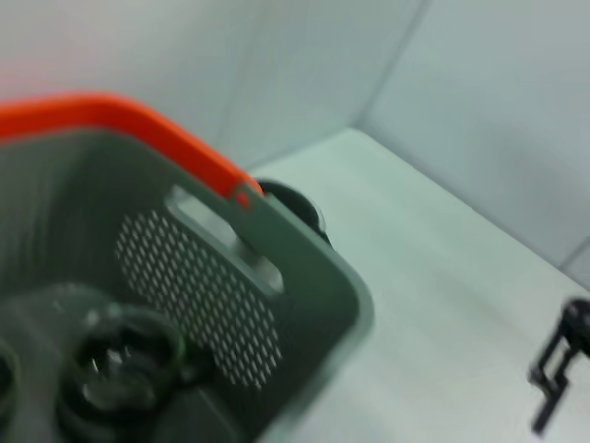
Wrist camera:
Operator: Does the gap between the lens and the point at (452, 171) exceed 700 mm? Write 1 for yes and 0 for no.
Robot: 1
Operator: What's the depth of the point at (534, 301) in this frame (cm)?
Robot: 75.9 cm
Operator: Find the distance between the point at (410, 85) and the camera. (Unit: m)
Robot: 0.886 m
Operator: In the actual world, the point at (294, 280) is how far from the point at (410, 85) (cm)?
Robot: 59.6 cm
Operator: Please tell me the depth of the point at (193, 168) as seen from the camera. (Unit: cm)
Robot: 40.5 cm
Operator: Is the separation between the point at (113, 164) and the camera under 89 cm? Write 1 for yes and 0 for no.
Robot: 1
